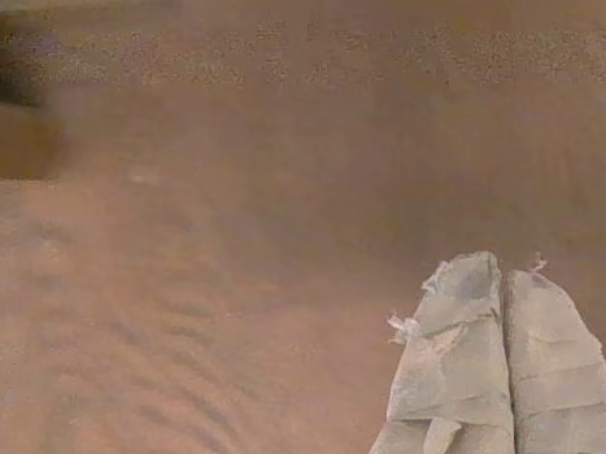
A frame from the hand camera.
Prompt: the depth at the surface at 104,343 (mm)?
Response: about 571 millimetres

Prompt: Are the camera and the surface at 531,166 less than 900 millimetres apart?
Response: yes

Prompt: please estimate depth for the surface at 345,39
Report lengths in mm.
Response: about 544 millimetres

Prompt: The surface at 52,249 is how far from the camera (mm)?
Response: about 569 millimetres

Prompt: Estimate the camera's range to the surface at 171,129. Report lengths in mm.
Response: about 558 millimetres

Prompt: Camera-to-surface at 175,55 range (mm)?
Response: about 554 millimetres

Prompt: How far off is the surface at 192,440 from whoever took this picture (mm)?
Response: about 571 millimetres

Prompt: Please determine how far apart the surface at 171,129 and the surface at 531,166 are. Report lengths in mm.
Response: about 230 millimetres

